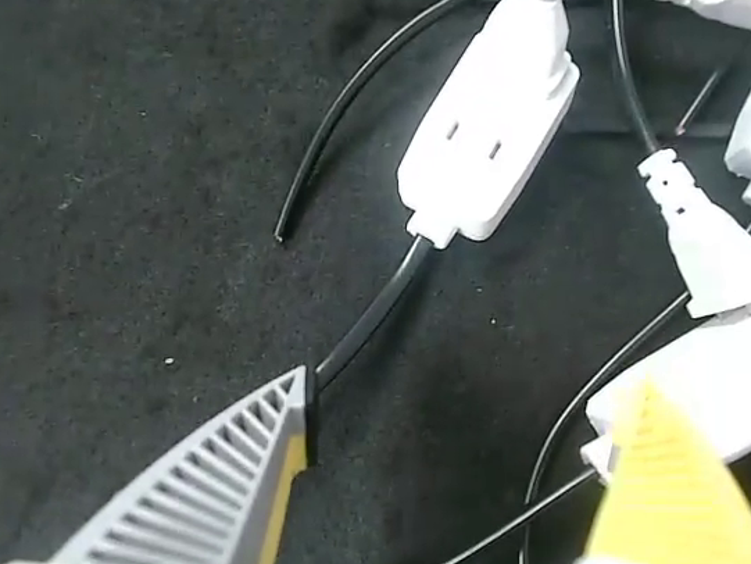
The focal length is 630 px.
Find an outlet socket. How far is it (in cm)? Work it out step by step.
Pixel: (489, 109)
Edge pixels: (429, 109), (533, 169)
Size in the image = sqrt((533 - 429)**2 + (169 - 109)**2) = 120 px
Actual size ~ 3.1 cm
Distance from the camera = focal length * actual size / size in the image = 630 * 3.1 / 120 = 16.3 cm
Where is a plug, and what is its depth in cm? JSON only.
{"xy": [712, 242], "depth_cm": 14.2}
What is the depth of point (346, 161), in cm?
18.7
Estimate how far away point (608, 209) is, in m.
0.171
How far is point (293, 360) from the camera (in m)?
0.174
